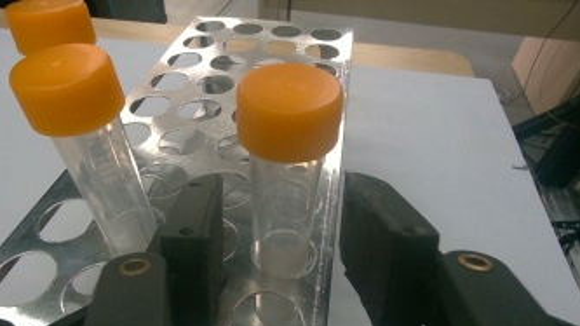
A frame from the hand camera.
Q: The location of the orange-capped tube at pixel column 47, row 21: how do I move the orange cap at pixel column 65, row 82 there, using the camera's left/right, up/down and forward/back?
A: Left: 17 millimeters / up: 24 millimeters / forward: 24 millimeters
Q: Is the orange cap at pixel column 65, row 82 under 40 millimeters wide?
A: Yes
